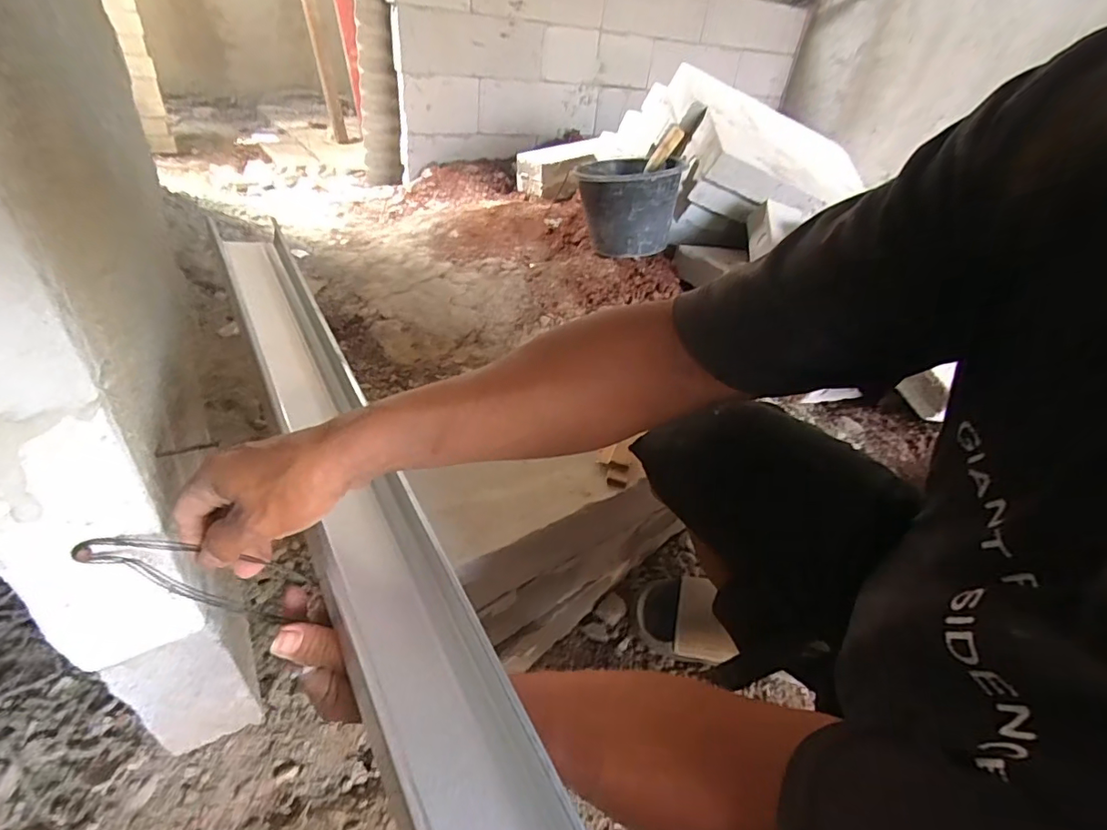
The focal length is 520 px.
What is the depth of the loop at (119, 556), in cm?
32.4
